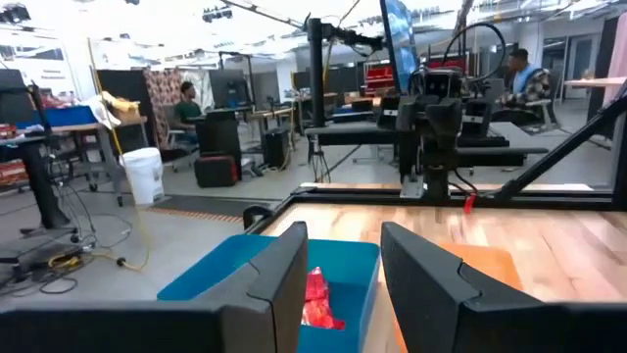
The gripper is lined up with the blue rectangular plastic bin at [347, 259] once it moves 3.5 cm to the right and 22.2 cm down.
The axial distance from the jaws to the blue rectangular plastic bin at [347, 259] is 31.4 cm.
